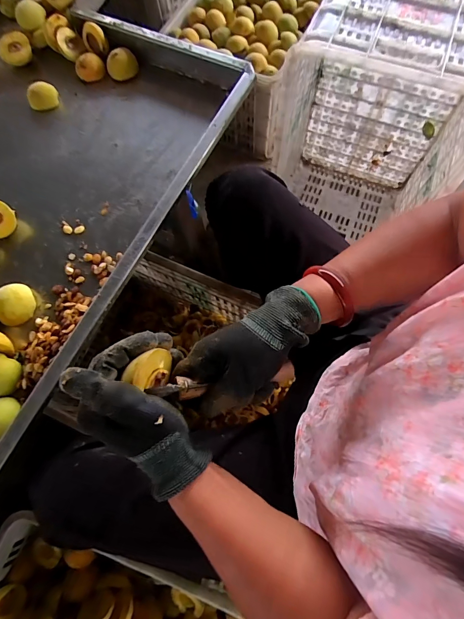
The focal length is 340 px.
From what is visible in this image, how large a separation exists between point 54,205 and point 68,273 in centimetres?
13.1

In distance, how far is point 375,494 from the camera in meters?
0.231

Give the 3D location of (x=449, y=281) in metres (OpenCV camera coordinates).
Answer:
(0.186, -0.024, 0.291)

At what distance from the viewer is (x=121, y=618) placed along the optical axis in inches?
21.28

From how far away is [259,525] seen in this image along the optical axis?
0.272 metres

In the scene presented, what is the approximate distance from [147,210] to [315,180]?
0.654 meters

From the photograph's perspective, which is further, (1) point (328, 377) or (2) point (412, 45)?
(2) point (412, 45)

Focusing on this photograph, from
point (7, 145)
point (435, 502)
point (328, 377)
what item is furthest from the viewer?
point (7, 145)

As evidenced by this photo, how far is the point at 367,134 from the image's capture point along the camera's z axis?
902 mm

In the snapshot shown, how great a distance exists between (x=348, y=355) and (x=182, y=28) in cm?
101.2

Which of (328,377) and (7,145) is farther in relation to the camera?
(7,145)

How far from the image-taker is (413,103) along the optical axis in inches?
30.88

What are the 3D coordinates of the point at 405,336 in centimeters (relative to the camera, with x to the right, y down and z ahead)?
(15.4, 2.4, 30.2)

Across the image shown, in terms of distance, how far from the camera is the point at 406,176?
958 mm

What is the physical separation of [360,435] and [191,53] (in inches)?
27.59

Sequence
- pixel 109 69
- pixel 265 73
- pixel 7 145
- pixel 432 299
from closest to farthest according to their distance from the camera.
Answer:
1. pixel 432 299
2. pixel 7 145
3. pixel 109 69
4. pixel 265 73

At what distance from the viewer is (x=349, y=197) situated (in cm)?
101.0

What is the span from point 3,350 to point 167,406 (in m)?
0.351

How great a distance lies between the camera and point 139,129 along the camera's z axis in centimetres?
63.3

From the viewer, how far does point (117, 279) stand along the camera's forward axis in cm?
49.1

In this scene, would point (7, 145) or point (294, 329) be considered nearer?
point (294, 329)

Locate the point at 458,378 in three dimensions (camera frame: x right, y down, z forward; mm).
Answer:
(162, 50, 243)

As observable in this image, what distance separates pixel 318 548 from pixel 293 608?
0.156 feet
